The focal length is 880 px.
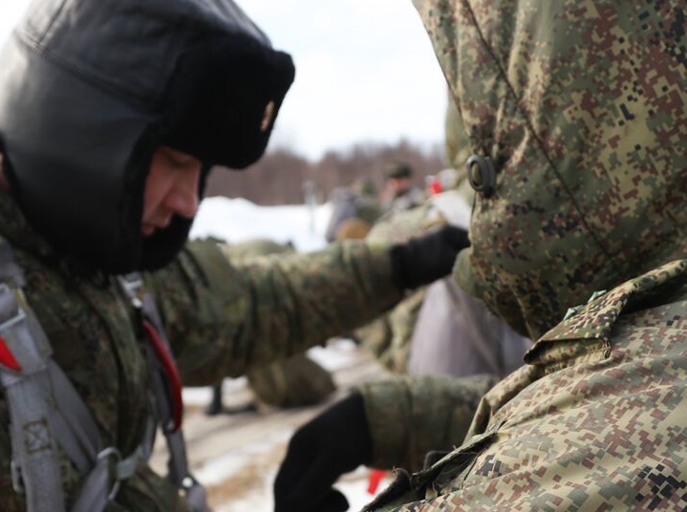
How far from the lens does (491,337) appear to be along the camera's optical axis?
3361mm

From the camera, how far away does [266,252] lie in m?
6.02

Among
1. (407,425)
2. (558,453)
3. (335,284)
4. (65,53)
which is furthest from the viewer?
(335,284)

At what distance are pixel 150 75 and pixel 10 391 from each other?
678mm

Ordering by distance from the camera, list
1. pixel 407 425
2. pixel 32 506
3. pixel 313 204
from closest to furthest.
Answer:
1. pixel 32 506
2. pixel 407 425
3. pixel 313 204

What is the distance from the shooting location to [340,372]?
892cm

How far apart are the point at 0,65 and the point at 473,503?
150cm

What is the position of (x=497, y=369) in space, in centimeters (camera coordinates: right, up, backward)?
(58, -43, -336)

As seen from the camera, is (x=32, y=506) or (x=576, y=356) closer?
(x=576, y=356)

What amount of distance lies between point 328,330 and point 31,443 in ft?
3.74

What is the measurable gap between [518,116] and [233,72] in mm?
862

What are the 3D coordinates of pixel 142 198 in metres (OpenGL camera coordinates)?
(-0.43, 0.12, -1.89)

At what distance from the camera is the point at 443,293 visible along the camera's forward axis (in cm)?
348

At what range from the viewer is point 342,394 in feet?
25.7

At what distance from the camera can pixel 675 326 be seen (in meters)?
0.97

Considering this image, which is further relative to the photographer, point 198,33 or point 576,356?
point 198,33

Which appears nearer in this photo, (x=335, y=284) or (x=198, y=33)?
(x=198, y=33)

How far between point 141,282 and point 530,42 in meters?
1.28

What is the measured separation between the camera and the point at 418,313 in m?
4.03

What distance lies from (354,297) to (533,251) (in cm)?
134

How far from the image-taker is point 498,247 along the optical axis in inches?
50.5

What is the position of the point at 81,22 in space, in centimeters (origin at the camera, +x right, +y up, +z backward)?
(-53, 47, -181)

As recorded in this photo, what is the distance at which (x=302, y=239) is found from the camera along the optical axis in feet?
65.5
